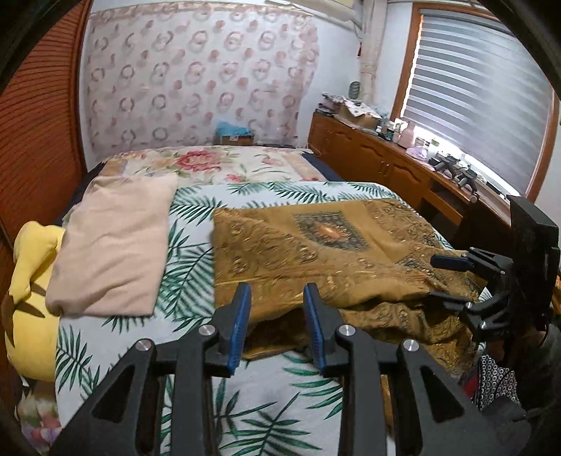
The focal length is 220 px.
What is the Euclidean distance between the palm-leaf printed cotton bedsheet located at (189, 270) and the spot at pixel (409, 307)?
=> 240mm
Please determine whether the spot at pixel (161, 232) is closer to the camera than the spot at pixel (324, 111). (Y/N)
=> Y
